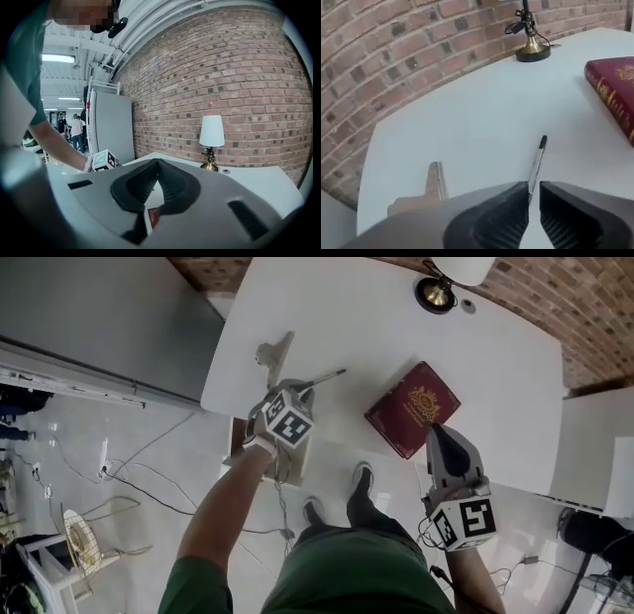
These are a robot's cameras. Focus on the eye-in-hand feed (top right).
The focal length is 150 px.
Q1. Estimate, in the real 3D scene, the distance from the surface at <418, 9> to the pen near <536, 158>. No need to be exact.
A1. Around 20 in

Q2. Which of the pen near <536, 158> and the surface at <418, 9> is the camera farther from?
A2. The surface at <418, 9>

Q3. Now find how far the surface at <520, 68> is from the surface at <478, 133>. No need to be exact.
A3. Around 11 in

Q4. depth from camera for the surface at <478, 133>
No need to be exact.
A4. Around 11 in

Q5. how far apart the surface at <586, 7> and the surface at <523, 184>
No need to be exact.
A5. Around 37 in

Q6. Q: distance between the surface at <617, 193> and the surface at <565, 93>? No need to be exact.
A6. Around 9 in

